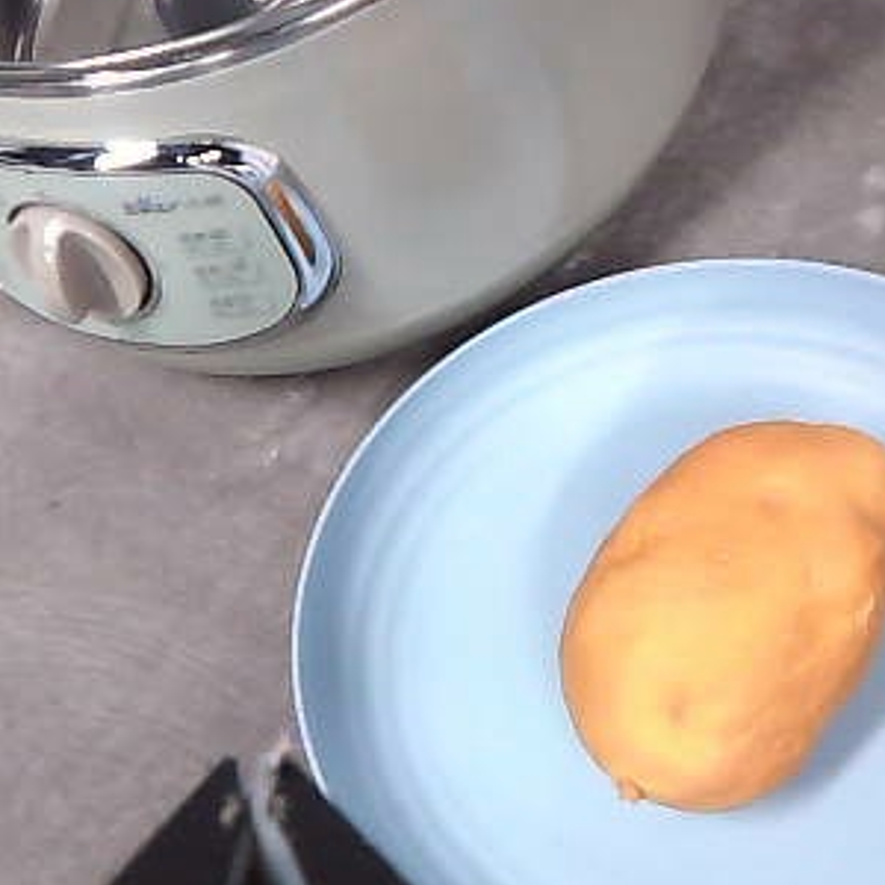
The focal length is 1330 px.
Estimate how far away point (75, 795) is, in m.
0.370
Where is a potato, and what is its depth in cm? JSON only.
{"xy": [727, 612], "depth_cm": 27.3}
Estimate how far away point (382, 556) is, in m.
0.361
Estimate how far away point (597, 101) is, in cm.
33.1
